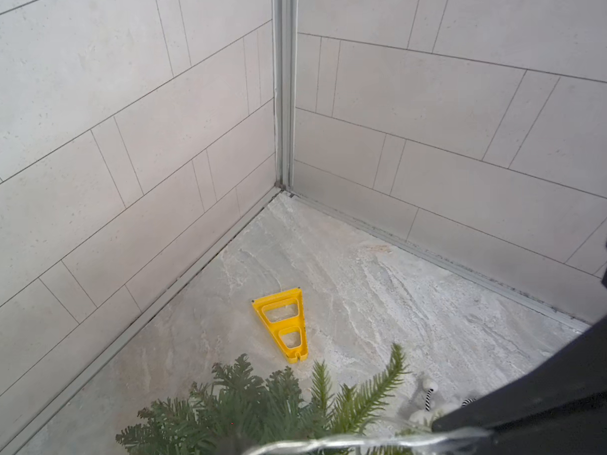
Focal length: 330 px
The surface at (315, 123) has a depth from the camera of 751 mm.
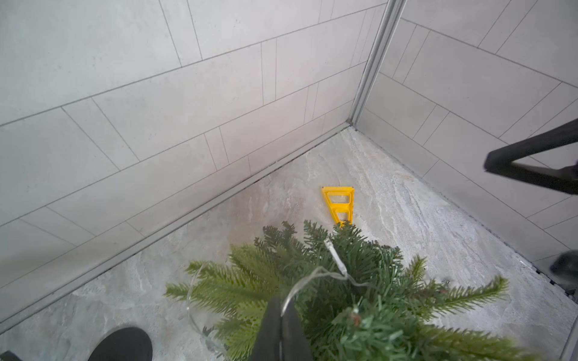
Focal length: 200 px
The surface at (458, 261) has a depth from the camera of 508 mm.
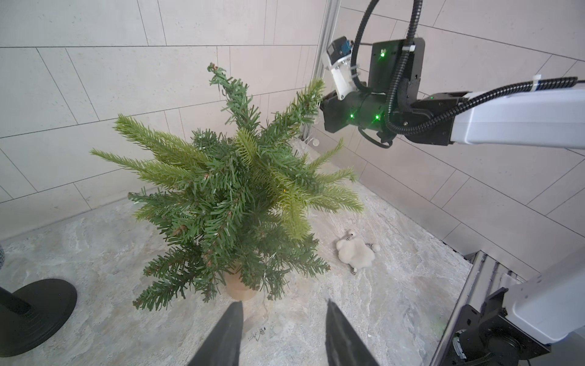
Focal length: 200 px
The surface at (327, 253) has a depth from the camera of 525 mm.
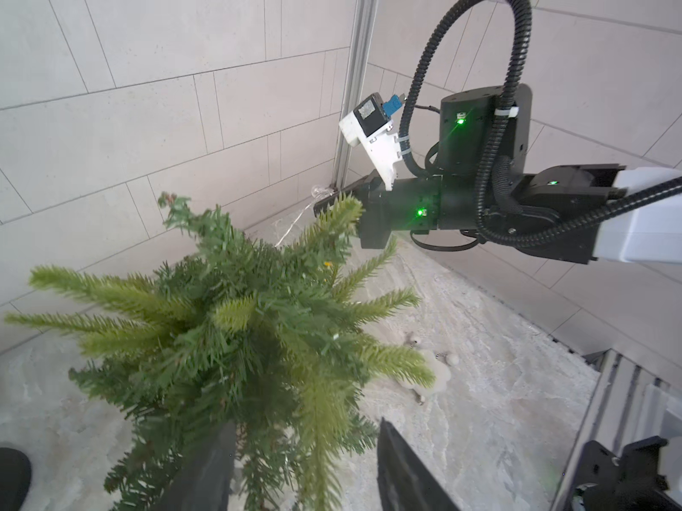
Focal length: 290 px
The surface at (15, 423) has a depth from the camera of 347 mm.
